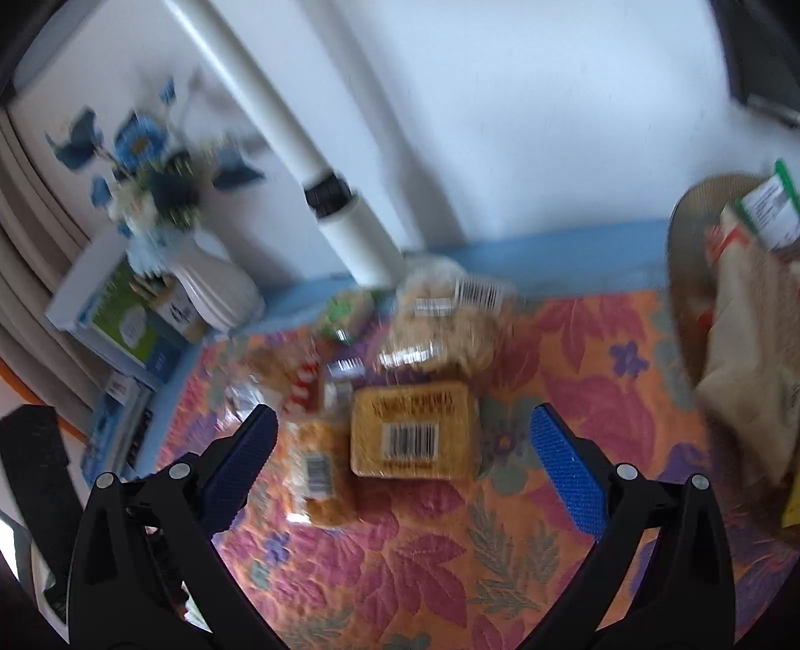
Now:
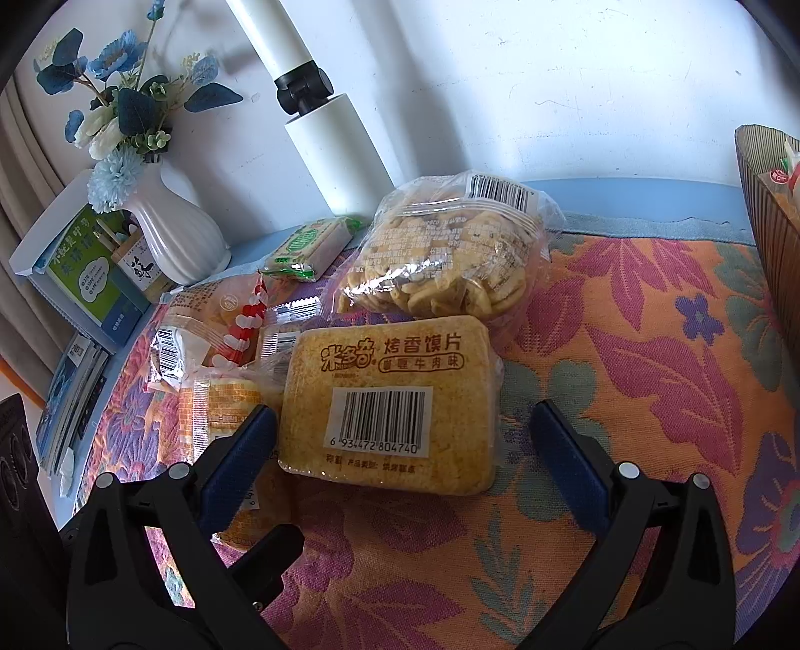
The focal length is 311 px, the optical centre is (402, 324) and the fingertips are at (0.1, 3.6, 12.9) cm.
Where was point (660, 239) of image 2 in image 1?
[607, 295]
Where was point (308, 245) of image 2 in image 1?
[345, 316]
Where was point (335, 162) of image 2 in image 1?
[358, 251]
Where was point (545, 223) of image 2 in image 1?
[507, 310]
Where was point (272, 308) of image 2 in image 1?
[324, 365]
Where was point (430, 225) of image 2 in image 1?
[433, 322]
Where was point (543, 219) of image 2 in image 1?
[506, 308]
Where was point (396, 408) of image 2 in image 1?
[419, 435]
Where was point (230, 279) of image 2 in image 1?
[282, 339]
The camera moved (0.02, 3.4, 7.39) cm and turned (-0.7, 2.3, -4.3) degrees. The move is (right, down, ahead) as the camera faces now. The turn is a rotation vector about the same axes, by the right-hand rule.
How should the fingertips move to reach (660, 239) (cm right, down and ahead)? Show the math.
In image 1: (607, 295)
Lens distortion: too large to triangulate
Estimated depth ≈ 12.5 cm
Right of the camera ≈ 14.6 cm
Down from the camera ≈ -4.8 cm
From the fingertips = (right, down, depth) − fingertips = (14.6, -4.8, 12.5) − (0.1, 3.6, 12.9) = (14.5, -8.4, -0.4) cm
Is that point where the fingertips would close? no
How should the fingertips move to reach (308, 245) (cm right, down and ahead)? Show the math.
In image 1: (345, 316)
Lens distortion: small
With the camera's turn undone = (345, 316) rotated by (0.7, -2.3, 4.3) degrees = (333, 307)
Disparity in y = 307 − 245 = 62 px
Pixels from centre = 307 − 324 = -17 px
Depth = (focal length × move down − pixels from centre × move ahead) / disparity = (311 × 3.4 − (-17) × 7.39) / 62 = (1057.4 − (-125.63)) / 62 = 1183.03 / 62 = 19.1 cm
Right of the camera ≈ -6.1 cm
Down from the camera ≈ -5.1 cm
From the fingertips = (right, down, depth) − fingertips = (-6.1, -5.1, 19.1) − (0.1, 3.6, 12.9) = (-6.2, -8.7, 6.2) cm
Is that point where the fingertips would close? no
